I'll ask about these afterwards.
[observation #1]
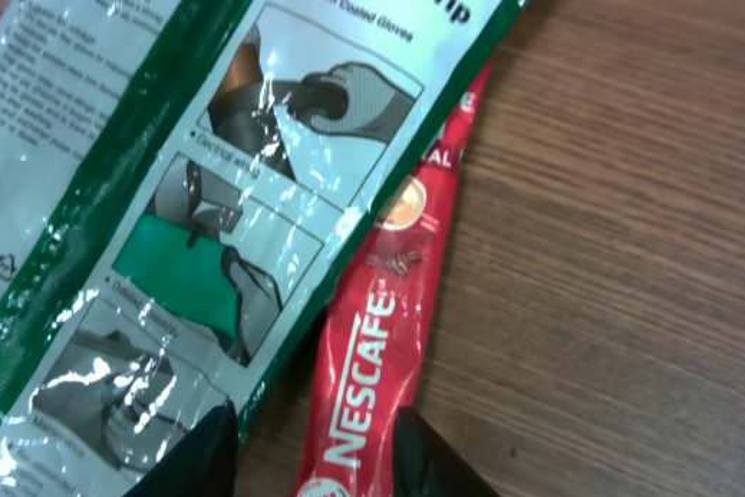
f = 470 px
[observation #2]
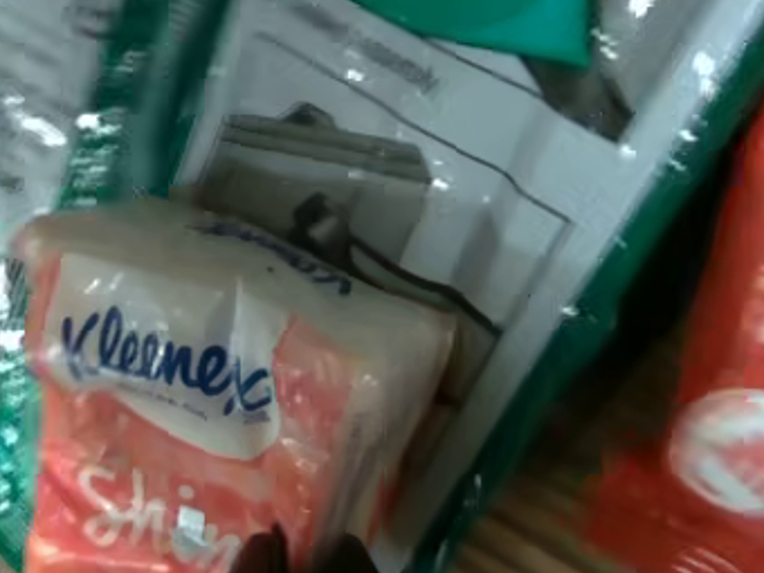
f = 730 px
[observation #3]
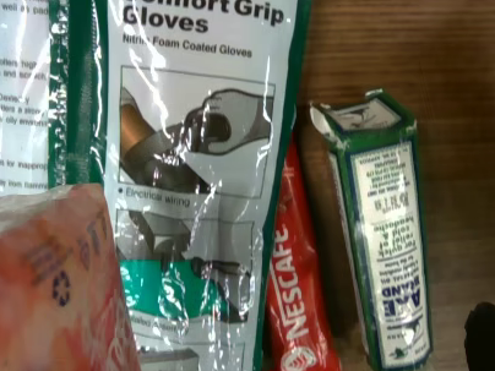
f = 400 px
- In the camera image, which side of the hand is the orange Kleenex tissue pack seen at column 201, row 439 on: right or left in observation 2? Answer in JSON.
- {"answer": "left"}
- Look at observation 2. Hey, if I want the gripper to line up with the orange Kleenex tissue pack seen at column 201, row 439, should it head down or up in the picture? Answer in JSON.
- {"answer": "up"}
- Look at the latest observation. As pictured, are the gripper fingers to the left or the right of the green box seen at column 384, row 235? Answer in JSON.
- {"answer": "left"}
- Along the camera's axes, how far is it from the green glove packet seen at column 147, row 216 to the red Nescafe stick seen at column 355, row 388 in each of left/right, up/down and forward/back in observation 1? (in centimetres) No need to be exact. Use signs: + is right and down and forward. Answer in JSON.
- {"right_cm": 6, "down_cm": 5, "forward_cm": -1}
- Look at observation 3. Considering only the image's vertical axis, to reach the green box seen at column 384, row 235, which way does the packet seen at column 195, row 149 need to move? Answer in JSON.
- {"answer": "down"}
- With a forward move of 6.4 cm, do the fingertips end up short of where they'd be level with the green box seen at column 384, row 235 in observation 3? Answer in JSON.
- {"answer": false}
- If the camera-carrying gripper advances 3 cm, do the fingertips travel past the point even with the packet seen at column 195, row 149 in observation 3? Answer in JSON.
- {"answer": false}
